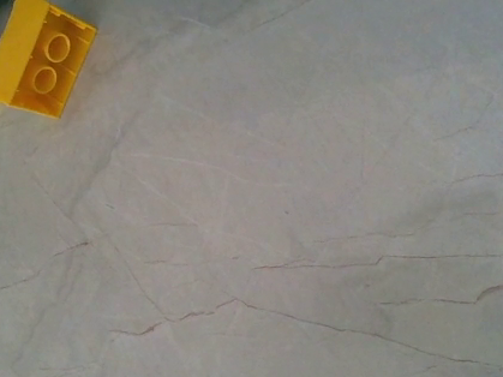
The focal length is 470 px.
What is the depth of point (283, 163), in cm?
18.8
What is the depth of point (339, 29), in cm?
17.6
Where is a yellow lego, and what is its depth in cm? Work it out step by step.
Location: (45, 43)
Edge pixels: (17, 106), (59, 8)
Apparent span = √((59 - 17)² + (106 - 8)²) = 107 px
Physical span ≈ 4.7 cm
Depth = focal length · physical span / apparent span = 470 · 4.7 / 107 = 20.6 cm
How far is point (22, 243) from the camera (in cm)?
25.1
